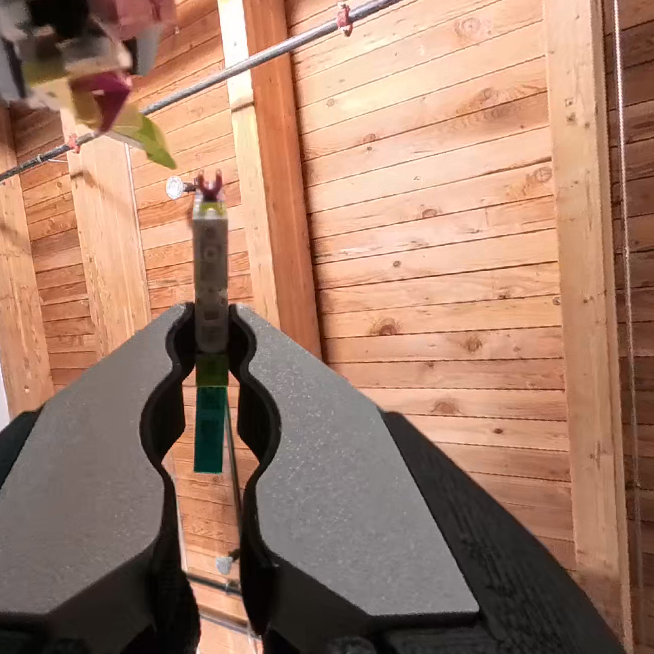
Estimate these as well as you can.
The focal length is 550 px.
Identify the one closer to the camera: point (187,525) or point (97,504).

Point (97,504)

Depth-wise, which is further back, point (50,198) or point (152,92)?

Point (50,198)

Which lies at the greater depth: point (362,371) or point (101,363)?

Point (362,371)

